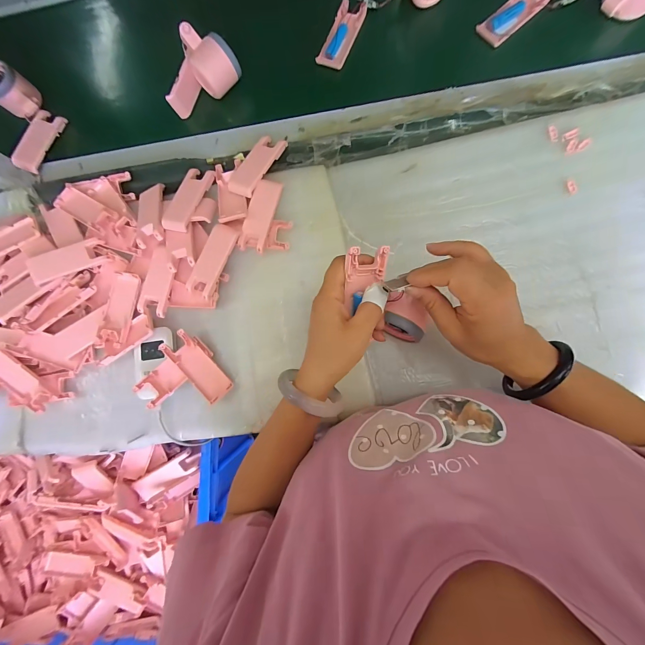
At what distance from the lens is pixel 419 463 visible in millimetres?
233

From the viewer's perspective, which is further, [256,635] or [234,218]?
[234,218]

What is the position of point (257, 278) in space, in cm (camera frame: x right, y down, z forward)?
(-8.9, -6.0, 40.9)

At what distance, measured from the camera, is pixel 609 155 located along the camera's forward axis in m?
0.37

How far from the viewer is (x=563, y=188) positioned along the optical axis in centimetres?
37.8

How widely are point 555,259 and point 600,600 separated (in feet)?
1.15

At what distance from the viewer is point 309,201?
1.351 ft

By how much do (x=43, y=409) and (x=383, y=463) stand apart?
485 mm

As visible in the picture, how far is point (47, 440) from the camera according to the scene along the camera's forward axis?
0.44 meters

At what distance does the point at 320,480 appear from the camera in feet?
0.85

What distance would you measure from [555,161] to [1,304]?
2.548 feet

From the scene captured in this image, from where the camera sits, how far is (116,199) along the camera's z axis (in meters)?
0.44

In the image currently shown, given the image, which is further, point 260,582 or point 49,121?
point 49,121

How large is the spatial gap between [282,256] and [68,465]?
504 mm

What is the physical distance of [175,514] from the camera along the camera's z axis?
491mm

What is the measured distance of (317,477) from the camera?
26.6 centimetres

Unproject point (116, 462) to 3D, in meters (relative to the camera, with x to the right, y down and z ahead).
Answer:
(-0.344, 0.233, 0.494)

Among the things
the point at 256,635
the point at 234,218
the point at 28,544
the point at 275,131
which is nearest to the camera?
the point at 256,635

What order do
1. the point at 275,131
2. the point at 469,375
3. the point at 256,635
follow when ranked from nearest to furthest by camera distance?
the point at 256,635
the point at 469,375
the point at 275,131

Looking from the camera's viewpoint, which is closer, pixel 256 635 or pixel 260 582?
pixel 256 635

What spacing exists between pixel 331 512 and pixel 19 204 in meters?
0.63

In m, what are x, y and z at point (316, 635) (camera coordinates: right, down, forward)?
(-0.003, 0.173, 0.164)

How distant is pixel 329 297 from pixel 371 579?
19.9 cm
